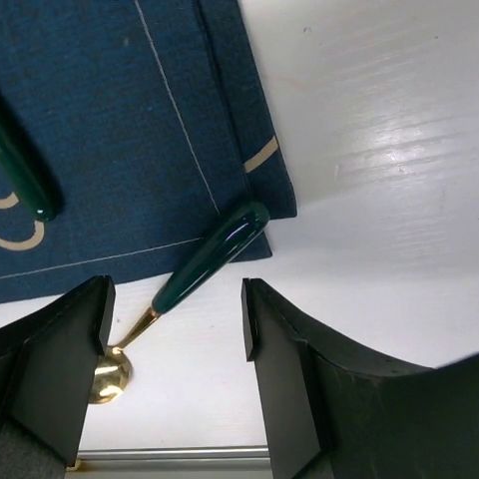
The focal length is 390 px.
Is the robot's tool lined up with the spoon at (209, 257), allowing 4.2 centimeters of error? yes
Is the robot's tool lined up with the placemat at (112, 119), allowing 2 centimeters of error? no
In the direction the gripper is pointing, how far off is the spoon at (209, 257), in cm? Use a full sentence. The remaining forward travel before the fingers are even with the spoon at (209, 257) is 2.2 centimeters.
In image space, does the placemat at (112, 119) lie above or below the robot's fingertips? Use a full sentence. The placemat at (112, 119) appears above the robot's fingertips in the image.
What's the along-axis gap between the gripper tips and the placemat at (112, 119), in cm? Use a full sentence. The axial distance from the jaws to the placemat at (112, 119) is 5.2 centimeters.
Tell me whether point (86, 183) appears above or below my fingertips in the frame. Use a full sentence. In the frame, point (86, 183) is above the fingertips.
